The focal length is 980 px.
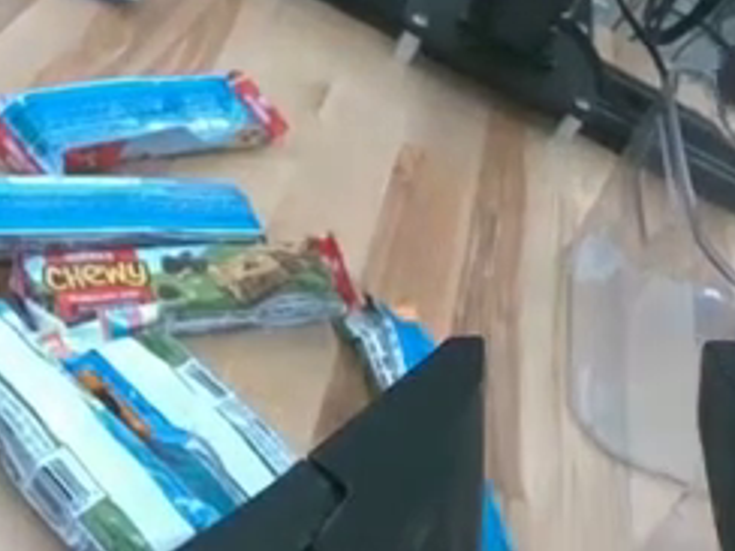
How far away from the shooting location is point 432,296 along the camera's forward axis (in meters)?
0.428

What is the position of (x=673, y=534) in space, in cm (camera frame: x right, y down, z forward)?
(12.4, 10.4, 38.7)

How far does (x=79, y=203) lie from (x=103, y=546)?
0.418 feet

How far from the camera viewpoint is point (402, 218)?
1.501 feet

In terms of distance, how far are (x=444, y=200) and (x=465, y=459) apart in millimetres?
402

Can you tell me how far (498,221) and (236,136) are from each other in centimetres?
13.9

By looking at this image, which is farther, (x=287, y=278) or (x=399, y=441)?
(x=287, y=278)

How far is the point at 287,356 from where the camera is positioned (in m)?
0.371

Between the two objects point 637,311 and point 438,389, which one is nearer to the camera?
point 438,389

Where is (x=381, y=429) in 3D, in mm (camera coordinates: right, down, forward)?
(1, 12, 82)

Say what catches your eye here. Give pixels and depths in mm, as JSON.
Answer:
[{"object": "blue bars", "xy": [94, 218], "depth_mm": 352}]

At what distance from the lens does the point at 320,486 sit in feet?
0.238

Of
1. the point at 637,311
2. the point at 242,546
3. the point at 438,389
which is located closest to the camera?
the point at 242,546

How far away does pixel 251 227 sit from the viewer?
38.2 cm

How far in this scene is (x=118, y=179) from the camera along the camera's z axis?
1.210 feet

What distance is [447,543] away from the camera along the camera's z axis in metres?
0.079

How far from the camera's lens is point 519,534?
1.172 feet

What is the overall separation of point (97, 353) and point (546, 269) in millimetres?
234
